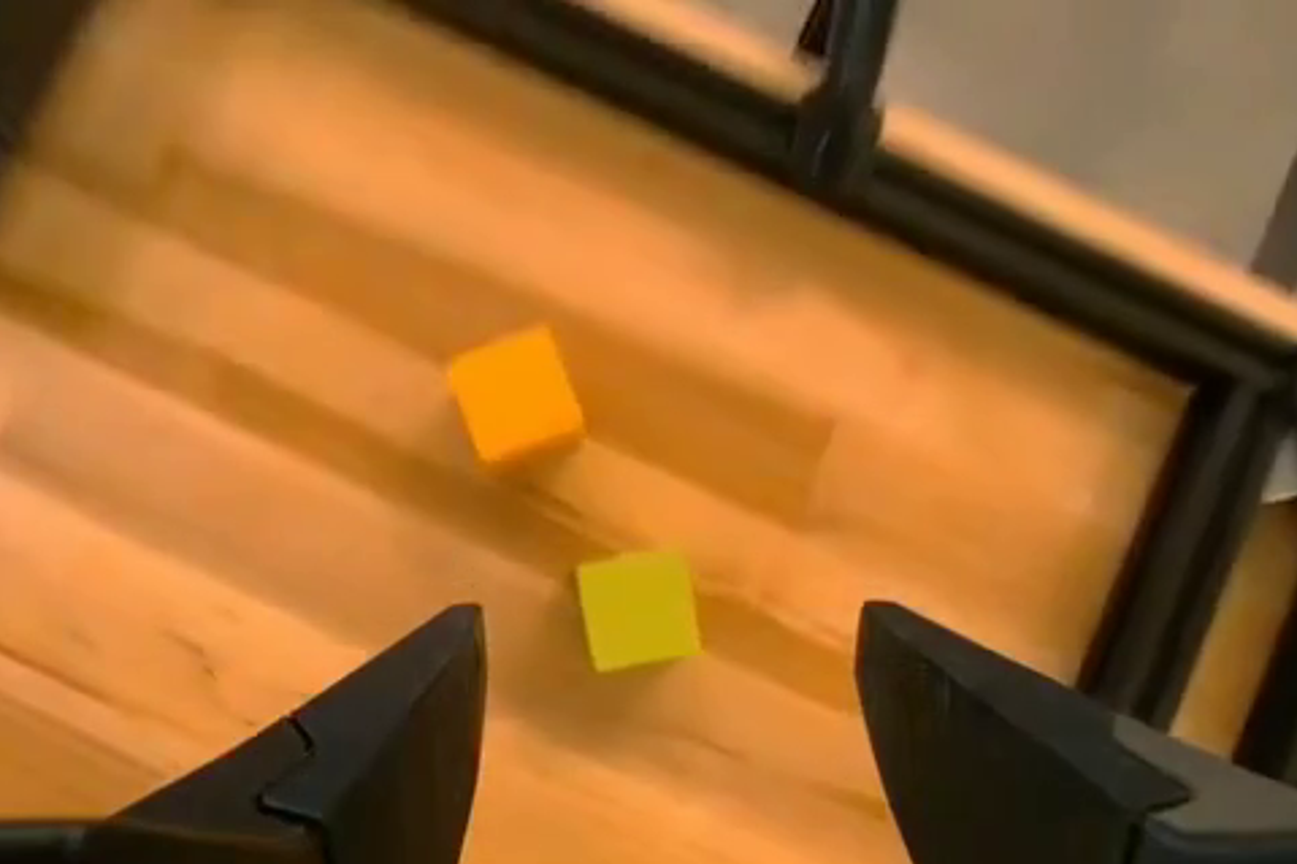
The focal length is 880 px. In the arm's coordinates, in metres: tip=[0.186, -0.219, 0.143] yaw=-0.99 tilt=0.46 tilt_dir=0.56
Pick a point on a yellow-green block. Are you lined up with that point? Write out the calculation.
Yellow-green block: at (640, 610)
Where the gripper would land: (634, 605)
Offset right in the picture ≈ 0.002 m
Offset up in the picture ≈ -0.001 m
Picture right, in the arm's axes = (cos(yaw), sin(yaw)) = (cos(-0.99), sin(-0.99)) = (0.549, -0.836)
Picture up, in the arm's axes = (-sin(yaw), cos(yaw)) = (0.836, 0.549)
Move = offset right × picture right + offset up × picture up = 0.002 × (0.549, -0.836) + (-0.001) × (0.836, 0.549) = (0.000, -0.002) m
New position = tip + move = (0.186, -0.219) + (0.000, -0.002) = (0.186, -0.221) m
Distance to move = √(0.000² + (-0.002)²) = 0.002 m
Lined up (within 0.02 m)? 0.002 < 0.02, so yes
